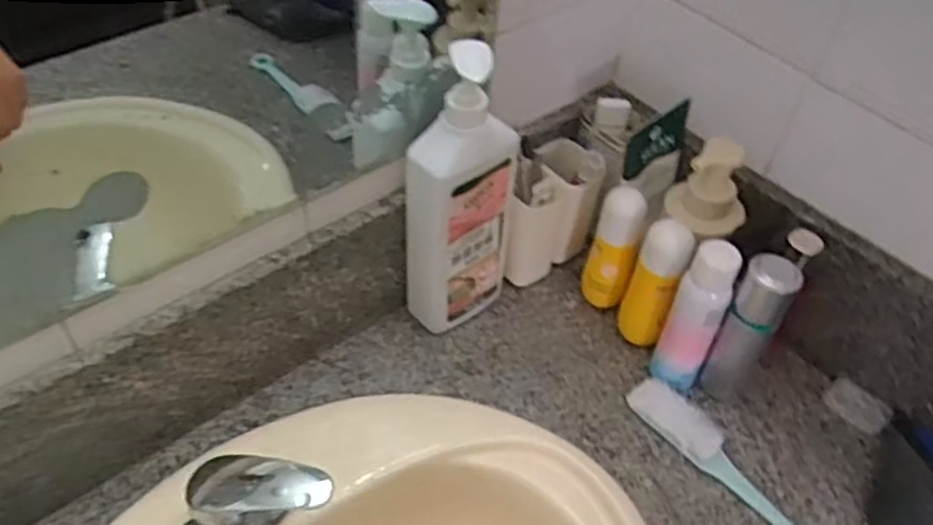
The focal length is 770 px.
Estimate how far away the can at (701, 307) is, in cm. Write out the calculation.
Edges: (727, 240), (666, 383)
Actual span ≈ 14.2 cm
Span in the image = √((727 − 666)² + (383 − 240)²) = 155 px
Depth = focal length × actual span ÷ span in the image = 770 × 14.2 ÷ 155 = 70.5 cm
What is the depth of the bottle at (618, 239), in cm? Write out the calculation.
Edges: (632, 186), (595, 308)
Actual span ≈ 12.7 cm
Span in the image = √((632 − 595)² + (308 − 186)²) = 127 px
Depth = focal length × actual span ÷ span in the image = 770 × 12.7 ÷ 127 = 77.0 cm
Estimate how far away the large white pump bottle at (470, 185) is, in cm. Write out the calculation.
Edges: (462, 39), (462, 322)
Actual span ≈ 25.9 cm
Span in the image = 322 − 39 = 283 px
Depth = focal length × actual span ÷ span in the image = 770 × 25.9 ÷ 283 = 70.5 cm
